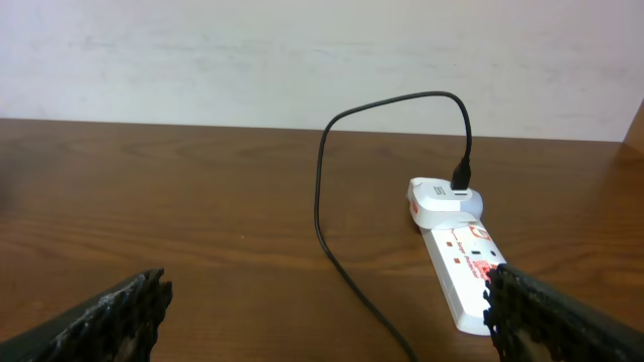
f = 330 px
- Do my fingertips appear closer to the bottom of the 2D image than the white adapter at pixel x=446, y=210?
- yes
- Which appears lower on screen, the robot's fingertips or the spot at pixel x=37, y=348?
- the spot at pixel x=37, y=348
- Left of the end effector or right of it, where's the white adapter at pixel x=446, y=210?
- right
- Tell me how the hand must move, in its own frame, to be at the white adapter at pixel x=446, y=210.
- right: 0.126 m, down: 0.093 m, forward: 0.214 m
